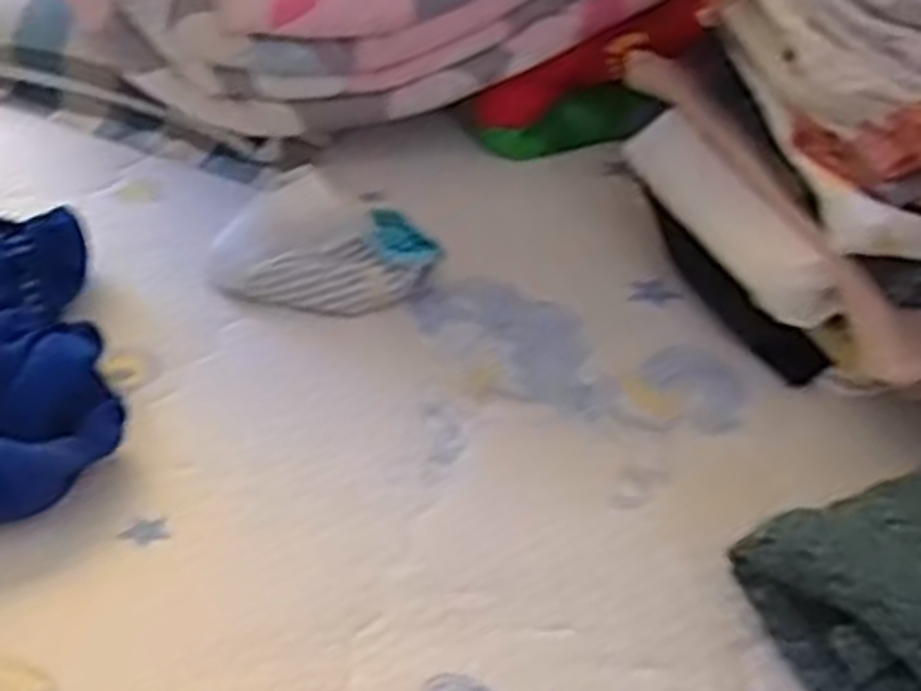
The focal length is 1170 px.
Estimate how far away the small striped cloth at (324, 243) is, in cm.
81.4
